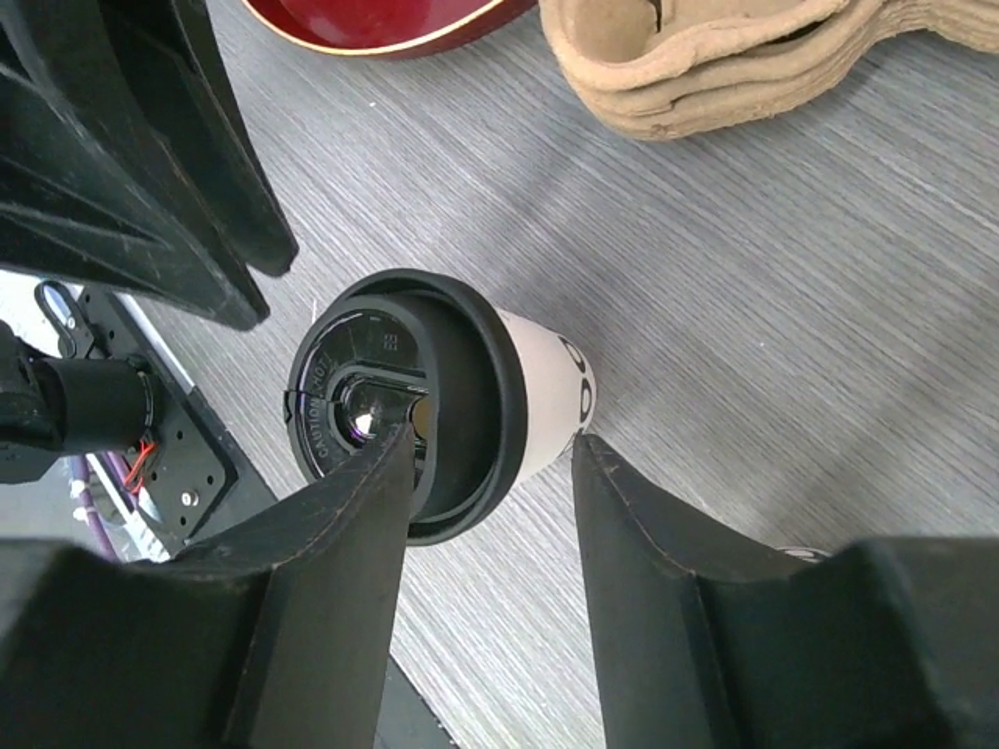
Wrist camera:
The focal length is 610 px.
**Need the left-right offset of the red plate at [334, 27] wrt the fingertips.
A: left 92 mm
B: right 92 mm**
A

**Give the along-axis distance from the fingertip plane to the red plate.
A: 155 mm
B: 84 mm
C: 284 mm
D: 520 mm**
C

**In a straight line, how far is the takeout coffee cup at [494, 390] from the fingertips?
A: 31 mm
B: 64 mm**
A

